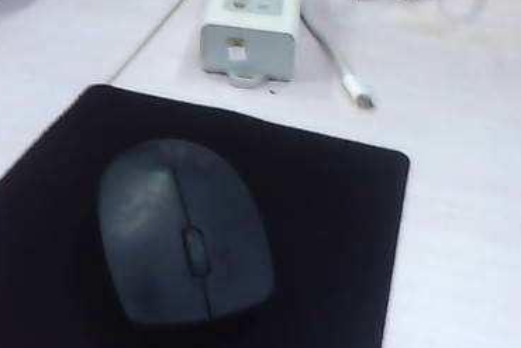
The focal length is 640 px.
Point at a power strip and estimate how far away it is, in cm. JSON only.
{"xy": [249, 21], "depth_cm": 36.3}
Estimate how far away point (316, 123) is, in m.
0.355
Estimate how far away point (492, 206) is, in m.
0.316
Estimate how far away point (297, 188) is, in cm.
30.7
